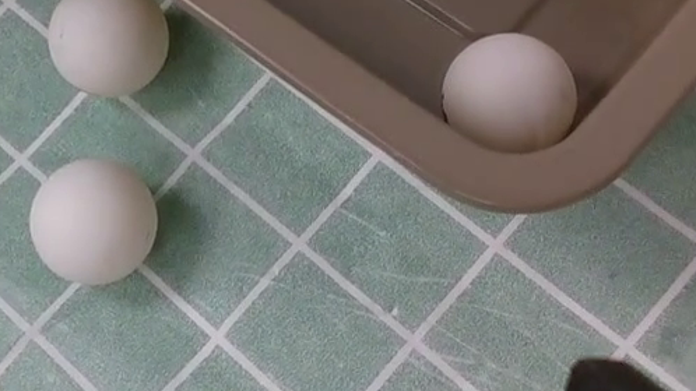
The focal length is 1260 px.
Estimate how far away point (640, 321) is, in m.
0.377
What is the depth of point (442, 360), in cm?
38.5
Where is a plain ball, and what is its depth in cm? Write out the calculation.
Pixel: (91, 218)
Opposite edges: (30, 222), (157, 222)
Size in the image = 157 − 30 = 127 px
True size ≈ 4.0 cm
Distance from the camera = focal length × true size ÷ size in the image = 1260 × 4.0 ÷ 127 = 39.7 cm
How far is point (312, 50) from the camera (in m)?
0.332
